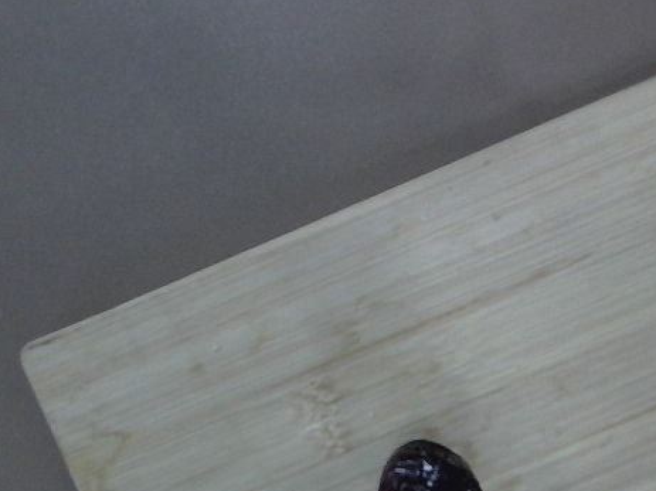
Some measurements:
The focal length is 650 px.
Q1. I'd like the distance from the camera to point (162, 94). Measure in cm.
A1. Depth: 20.0 centimeters.

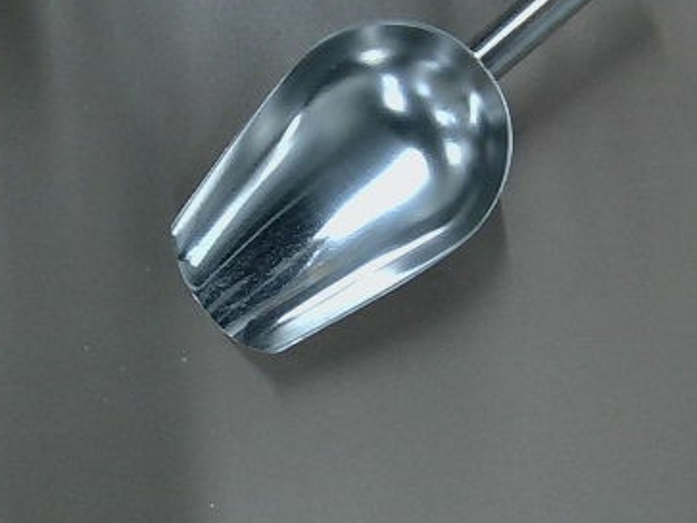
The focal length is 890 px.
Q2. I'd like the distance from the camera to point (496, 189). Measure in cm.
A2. Depth: 34.4 centimeters.

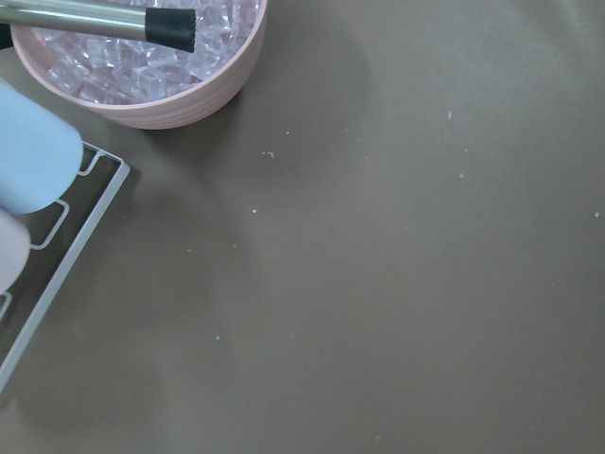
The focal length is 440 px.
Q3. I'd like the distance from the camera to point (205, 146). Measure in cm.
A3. Depth: 39.8 centimeters.

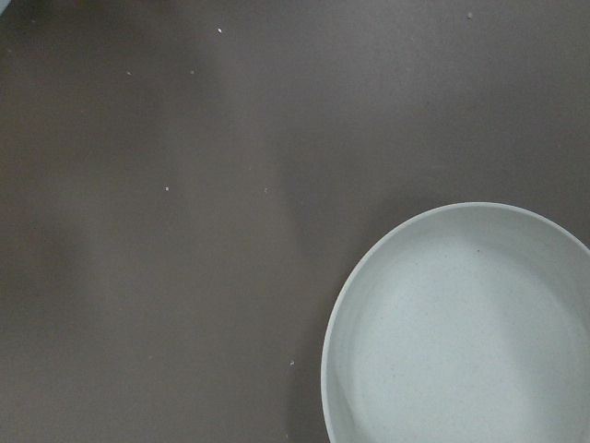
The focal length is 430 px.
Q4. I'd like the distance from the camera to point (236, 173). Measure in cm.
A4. Depth: 26.7 centimeters.

